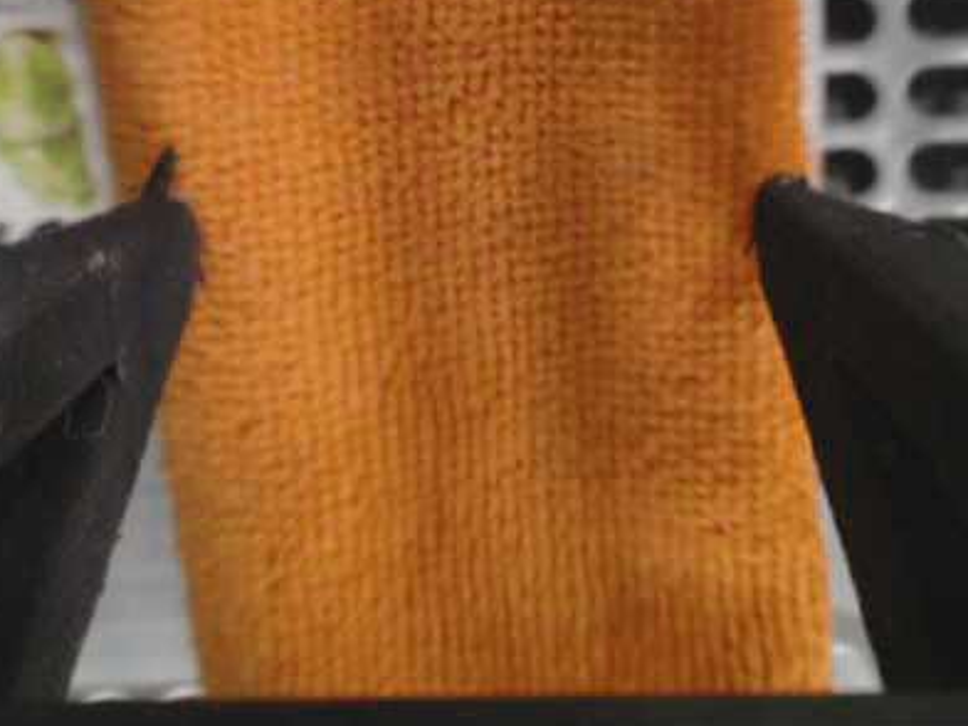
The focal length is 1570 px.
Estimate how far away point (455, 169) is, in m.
0.171
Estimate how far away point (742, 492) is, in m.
0.168
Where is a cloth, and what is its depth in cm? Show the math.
Position in the image: (463, 114)
Endpoints: (114, 139), (798, 120)
Size in pixels = sqrt((798 - 114)**2 + (139 - 120)**2) = 684 px
True size ~ 7.4 cm
Distance from the camera = focal length * true size / size in pixels = 1570 * 7.4 / 684 = 17.0 cm
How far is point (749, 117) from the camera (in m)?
0.170
